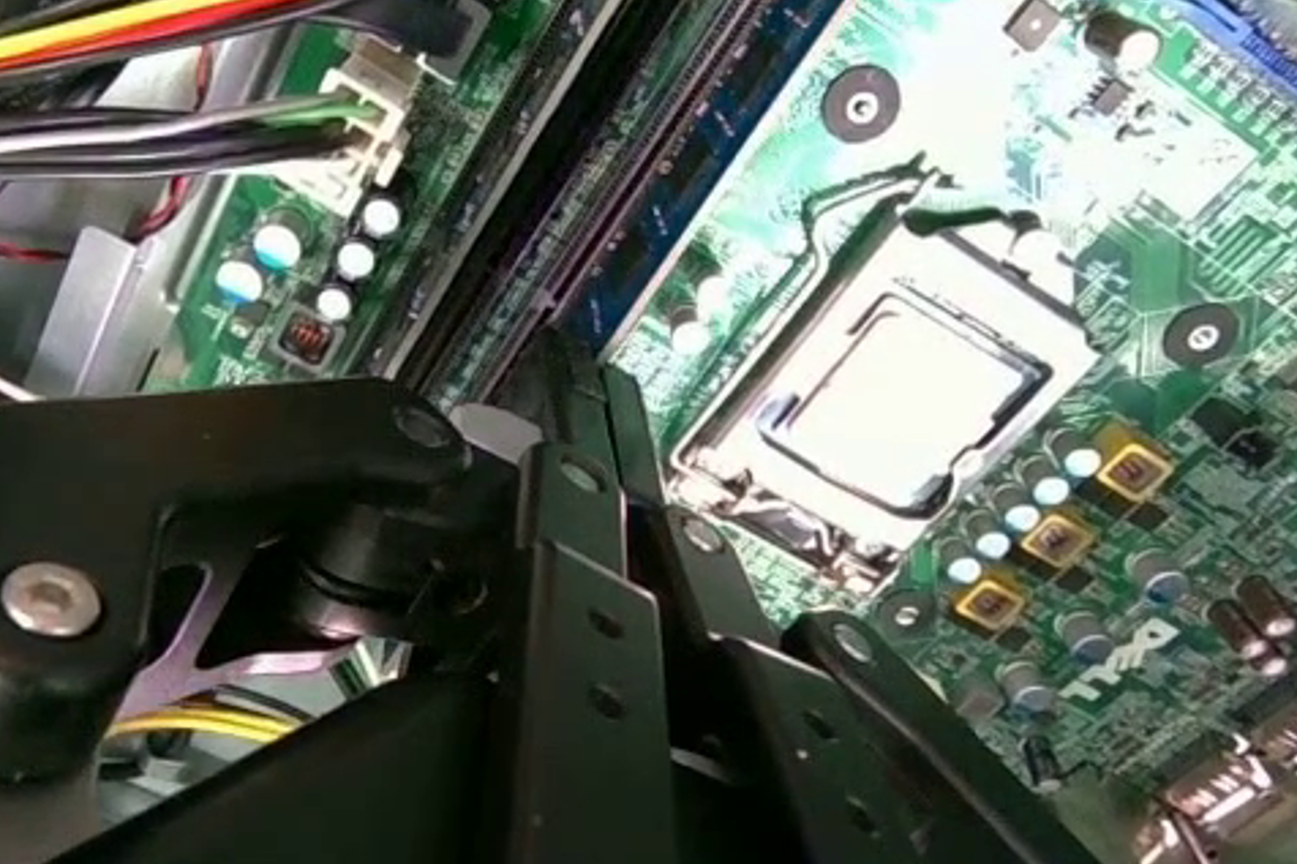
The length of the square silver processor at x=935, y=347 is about 0.073 meters.
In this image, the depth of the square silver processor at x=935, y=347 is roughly 0.184 meters.
